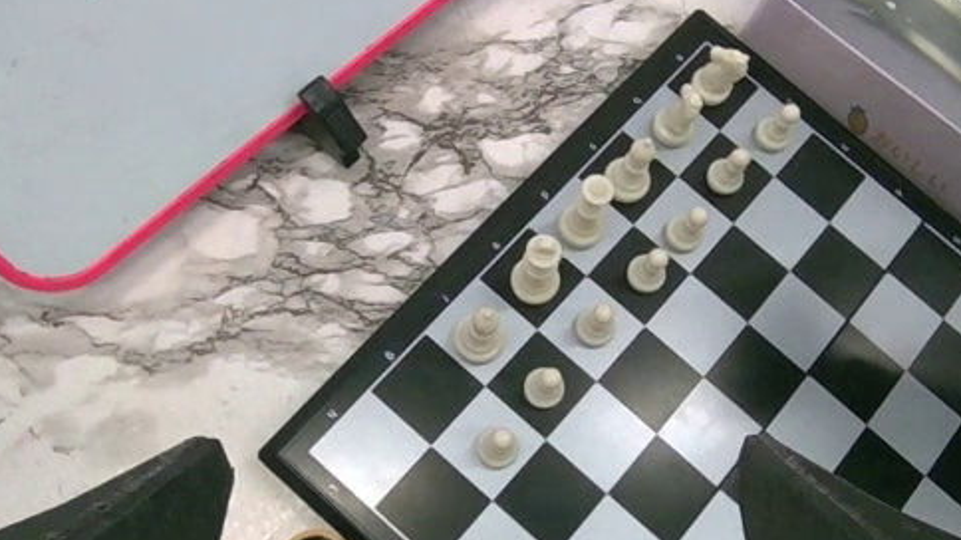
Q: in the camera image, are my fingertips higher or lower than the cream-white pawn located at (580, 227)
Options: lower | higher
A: lower
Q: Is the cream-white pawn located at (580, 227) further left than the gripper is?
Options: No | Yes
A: No
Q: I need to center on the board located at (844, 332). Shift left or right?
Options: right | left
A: right
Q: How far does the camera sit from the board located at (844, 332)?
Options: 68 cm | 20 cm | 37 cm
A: 37 cm
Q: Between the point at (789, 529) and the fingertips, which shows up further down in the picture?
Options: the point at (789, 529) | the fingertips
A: the point at (789, 529)
